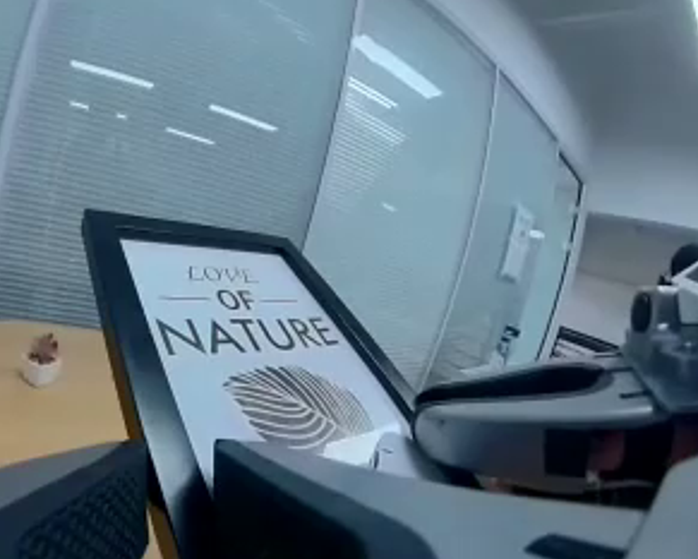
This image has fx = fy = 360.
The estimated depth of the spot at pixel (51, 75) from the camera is 69.8 cm.
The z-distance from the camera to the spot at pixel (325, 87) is 135.3 cm.
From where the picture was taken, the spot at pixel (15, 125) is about 65.9 cm away.
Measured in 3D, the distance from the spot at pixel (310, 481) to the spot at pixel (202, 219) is 118.4 cm.
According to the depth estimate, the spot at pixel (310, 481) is 7.7 cm from the camera.
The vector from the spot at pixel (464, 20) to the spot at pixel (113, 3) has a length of 185.8 cm.
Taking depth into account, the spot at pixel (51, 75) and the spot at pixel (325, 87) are 99.4 cm apart.
